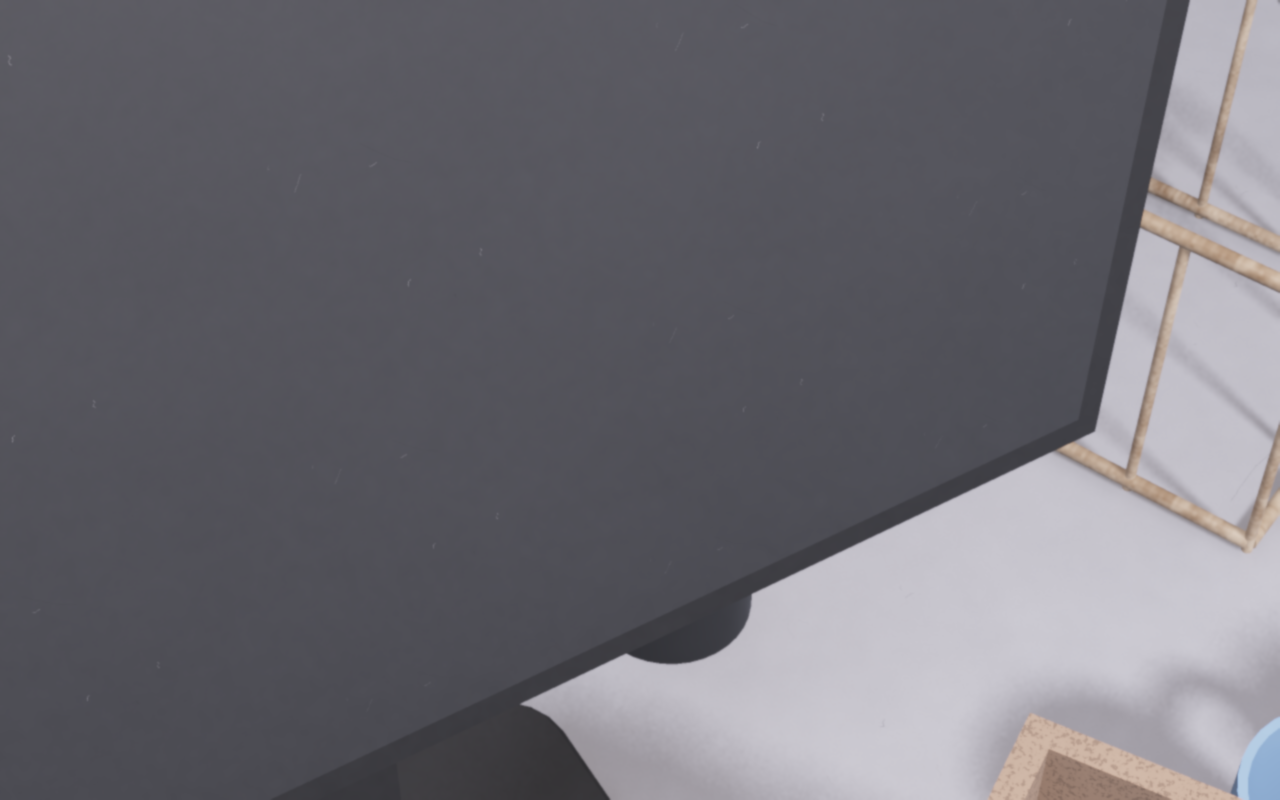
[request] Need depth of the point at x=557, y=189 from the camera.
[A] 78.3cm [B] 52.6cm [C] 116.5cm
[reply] [B] 52.6cm
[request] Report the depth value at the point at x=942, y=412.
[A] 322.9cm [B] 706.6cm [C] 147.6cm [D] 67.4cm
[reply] [D] 67.4cm
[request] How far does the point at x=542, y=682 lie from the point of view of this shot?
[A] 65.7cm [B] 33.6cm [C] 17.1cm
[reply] [A] 65.7cm
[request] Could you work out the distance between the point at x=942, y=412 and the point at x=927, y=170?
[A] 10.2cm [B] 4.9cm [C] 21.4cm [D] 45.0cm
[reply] [A] 10.2cm
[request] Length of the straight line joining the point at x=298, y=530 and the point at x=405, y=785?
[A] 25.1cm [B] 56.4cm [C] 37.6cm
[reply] [A] 25.1cm
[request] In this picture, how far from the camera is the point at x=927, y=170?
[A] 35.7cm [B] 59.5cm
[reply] [B] 59.5cm
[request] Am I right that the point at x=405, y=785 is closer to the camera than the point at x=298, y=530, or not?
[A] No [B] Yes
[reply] [A] No
